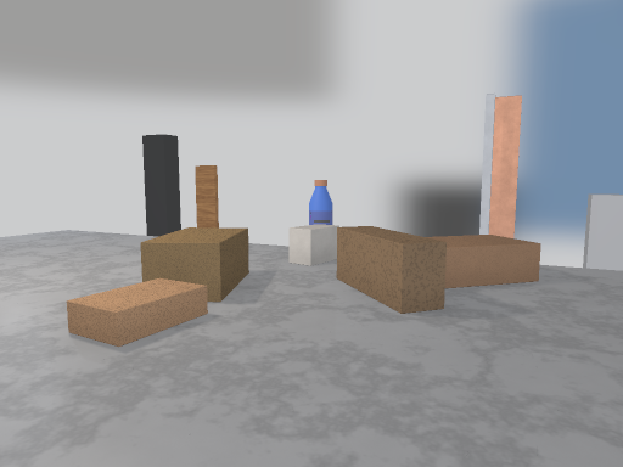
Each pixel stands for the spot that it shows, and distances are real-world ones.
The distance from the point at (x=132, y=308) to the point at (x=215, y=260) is 16.1 centimeters.
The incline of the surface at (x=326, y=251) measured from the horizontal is 90°.
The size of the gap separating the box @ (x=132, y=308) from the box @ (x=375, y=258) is 23.0 centimeters.
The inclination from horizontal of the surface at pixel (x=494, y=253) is 90°.
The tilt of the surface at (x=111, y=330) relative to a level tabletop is 90°.
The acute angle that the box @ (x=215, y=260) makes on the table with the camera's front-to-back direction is 4°.
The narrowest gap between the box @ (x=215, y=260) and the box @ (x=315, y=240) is 12.2 centimeters.
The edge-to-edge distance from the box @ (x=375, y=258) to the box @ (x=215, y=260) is 15.9 centimeters.
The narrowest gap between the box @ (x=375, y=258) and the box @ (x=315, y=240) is 12.1 centimeters.
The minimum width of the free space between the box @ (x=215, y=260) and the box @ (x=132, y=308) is 1.7 centimeters.
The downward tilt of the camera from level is 7°.
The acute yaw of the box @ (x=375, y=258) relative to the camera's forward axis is 19°.
